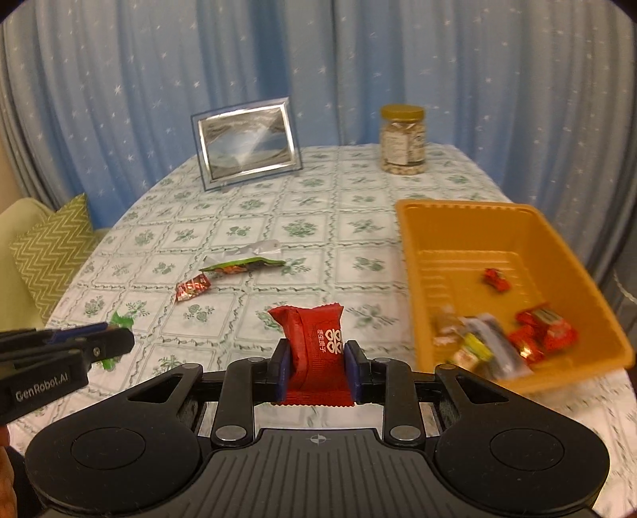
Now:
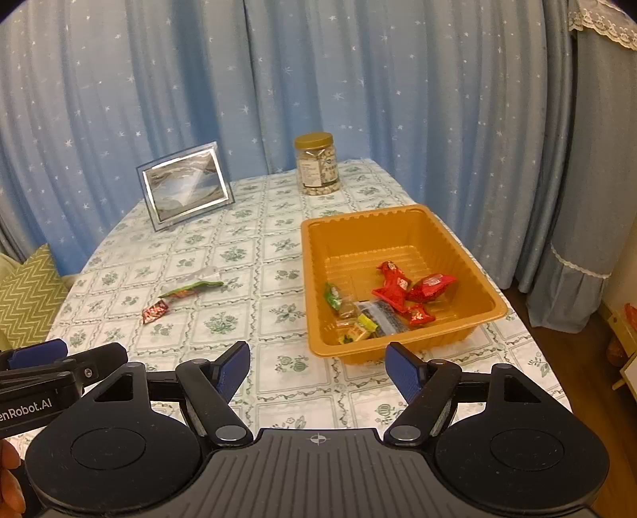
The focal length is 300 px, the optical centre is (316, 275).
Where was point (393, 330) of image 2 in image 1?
[510, 363]
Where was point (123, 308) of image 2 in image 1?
[154, 277]
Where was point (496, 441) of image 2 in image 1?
on the gripper
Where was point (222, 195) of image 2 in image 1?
[288, 159]
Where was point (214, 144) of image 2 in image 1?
[285, 100]
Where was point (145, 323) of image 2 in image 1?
[179, 300]
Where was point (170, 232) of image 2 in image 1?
[223, 194]
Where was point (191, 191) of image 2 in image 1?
[252, 149]
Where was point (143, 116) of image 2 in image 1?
[204, 66]
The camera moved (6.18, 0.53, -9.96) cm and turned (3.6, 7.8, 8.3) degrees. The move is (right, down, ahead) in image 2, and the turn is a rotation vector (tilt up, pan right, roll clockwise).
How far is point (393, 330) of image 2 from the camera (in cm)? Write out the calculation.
Same point in image 1: (510, 363)
Lens distortion: too large to triangulate
Depth ≈ 33.7 cm
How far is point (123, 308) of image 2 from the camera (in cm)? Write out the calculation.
Same point in image 1: (154, 277)
Lens distortion: too large to triangulate
Depth ≈ 46.6 cm
